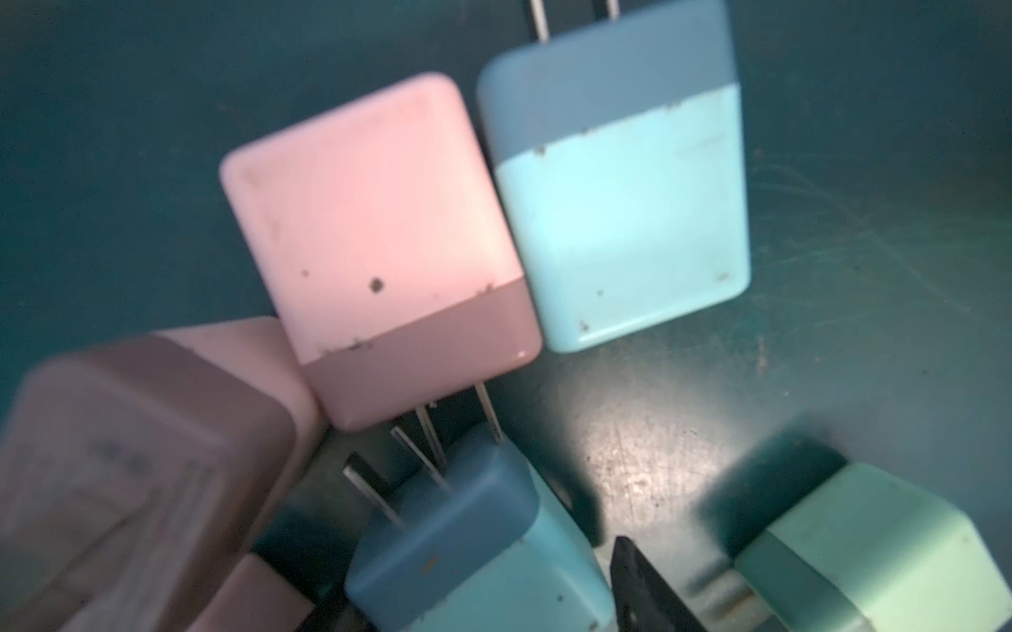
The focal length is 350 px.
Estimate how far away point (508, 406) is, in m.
0.09
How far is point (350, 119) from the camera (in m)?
0.06
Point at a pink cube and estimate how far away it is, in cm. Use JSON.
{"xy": [377, 235], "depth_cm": 5.7}
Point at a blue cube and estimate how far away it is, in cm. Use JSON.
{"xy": [623, 219], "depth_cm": 6.0}
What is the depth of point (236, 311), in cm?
7.8
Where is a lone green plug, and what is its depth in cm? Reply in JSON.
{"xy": [876, 552], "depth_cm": 8.3}
